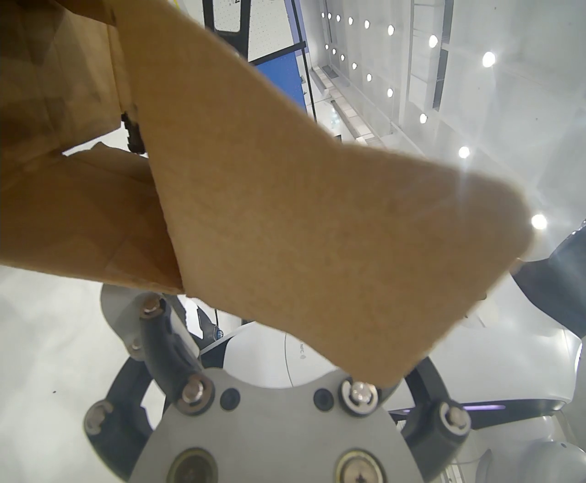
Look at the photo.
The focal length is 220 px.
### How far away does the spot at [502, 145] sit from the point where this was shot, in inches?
About 112.8 inches.

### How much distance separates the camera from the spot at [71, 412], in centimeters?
About 19.8 centimeters.

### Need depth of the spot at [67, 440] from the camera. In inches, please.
About 7.3 inches.

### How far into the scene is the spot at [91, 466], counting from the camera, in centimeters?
About 19.6 centimeters.

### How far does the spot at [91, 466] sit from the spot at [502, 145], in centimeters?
About 459.7 centimeters.

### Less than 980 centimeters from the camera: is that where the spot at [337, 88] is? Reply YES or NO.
YES.

